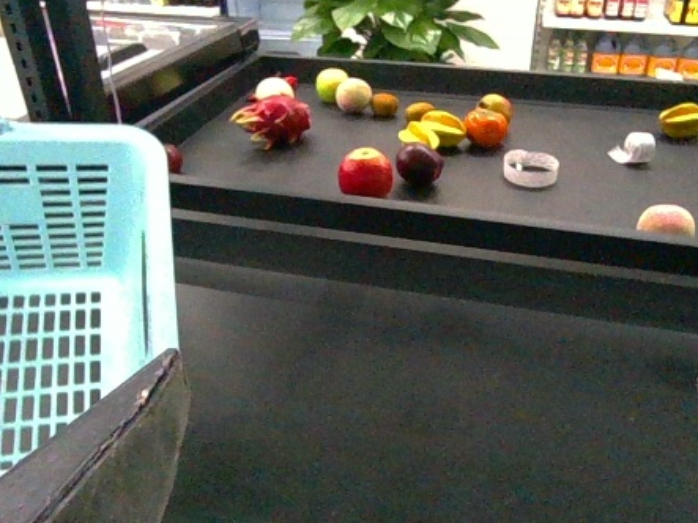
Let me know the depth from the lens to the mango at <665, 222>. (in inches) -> ~34.1 in
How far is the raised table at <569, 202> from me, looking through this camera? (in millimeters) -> ~1005 mm
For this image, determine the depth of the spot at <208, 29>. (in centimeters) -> ~156.6 cm
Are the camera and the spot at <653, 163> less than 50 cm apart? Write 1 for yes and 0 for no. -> 0
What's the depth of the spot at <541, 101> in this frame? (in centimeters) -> ~137.0 cm
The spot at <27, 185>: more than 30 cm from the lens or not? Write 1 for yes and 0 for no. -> 1
